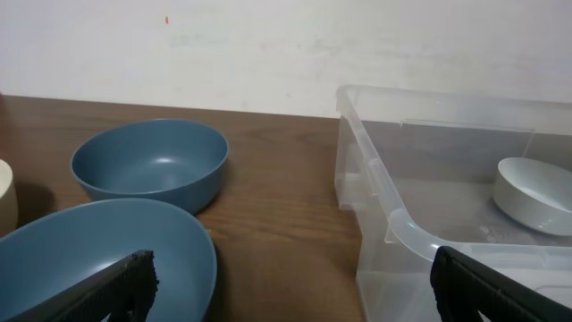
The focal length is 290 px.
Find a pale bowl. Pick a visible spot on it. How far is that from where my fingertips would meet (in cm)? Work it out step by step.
Where the fingertips would meet: pixel (284, 264), depth: about 9.5 cm
Pale bowl: pixel (532, 193), depth: about 35.6 cm
Ahead = object depth - fingertip depth = 35.6 - 9.5 = 26.1 cm
Right of the fingertips: about 30.4 cm
Down from the fingertips: about 0.6 cm
Total distance = sqrt(ahead^2 + right^2 + down^2) = sqrt(26.1^2 + 30.4^2 + 0.6^2) = 40.1 cm
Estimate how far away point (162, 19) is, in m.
0.527
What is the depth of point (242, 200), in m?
0.372
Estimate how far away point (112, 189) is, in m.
0.357
